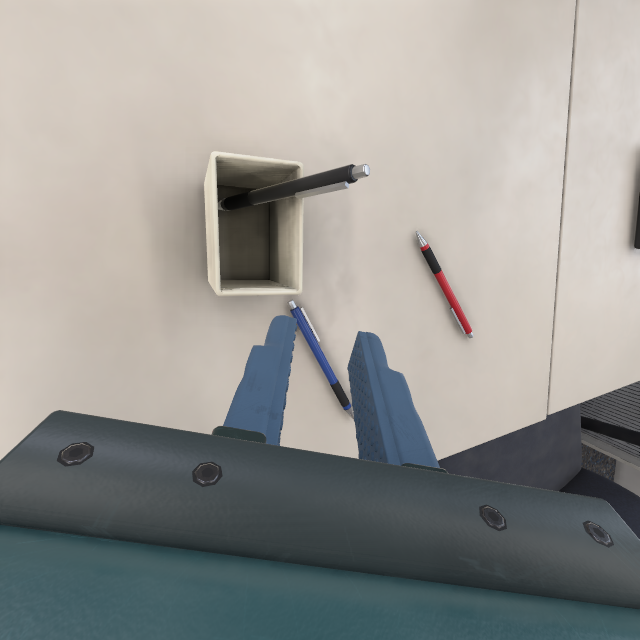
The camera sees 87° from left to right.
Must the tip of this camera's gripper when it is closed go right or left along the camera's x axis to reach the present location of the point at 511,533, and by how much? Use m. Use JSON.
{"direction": "right", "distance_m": 0.031}

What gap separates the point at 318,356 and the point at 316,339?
1.6 cm

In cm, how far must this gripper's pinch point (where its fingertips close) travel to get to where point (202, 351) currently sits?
16.6

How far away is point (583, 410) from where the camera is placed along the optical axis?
163.5cm

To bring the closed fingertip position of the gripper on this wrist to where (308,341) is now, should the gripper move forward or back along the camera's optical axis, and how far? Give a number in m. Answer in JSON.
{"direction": "forward", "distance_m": 0.156}

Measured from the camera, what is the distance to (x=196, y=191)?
259 millimetres

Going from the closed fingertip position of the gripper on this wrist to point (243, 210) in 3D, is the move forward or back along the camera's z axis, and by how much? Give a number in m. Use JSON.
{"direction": "forward", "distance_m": 0.118}

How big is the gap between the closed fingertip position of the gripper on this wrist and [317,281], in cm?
16.3

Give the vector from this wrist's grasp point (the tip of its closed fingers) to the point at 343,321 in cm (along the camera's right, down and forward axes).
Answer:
(2.2, -0.9, 17.4)

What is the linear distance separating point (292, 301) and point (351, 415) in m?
0.135

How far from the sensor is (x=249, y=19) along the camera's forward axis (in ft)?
0.820

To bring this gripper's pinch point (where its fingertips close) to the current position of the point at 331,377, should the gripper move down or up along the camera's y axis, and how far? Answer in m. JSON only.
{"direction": "down", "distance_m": 0.045}

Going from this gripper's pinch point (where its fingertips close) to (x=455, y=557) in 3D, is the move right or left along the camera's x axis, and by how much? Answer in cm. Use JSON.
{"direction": "right", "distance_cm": 1.9}

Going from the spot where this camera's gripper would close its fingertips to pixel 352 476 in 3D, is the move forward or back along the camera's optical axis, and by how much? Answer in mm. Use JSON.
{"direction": "back", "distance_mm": 92}

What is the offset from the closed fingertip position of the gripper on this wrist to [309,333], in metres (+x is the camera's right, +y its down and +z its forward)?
(-0.011, 0.002, 0.153)

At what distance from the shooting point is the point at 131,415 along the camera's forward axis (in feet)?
0.894

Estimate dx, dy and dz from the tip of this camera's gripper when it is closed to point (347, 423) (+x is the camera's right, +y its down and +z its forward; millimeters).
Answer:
(27, 98, 198)

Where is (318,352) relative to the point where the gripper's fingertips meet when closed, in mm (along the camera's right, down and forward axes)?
(-3, 20, 160)

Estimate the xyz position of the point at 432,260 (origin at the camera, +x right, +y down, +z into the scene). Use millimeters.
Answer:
(114, -60, 340)
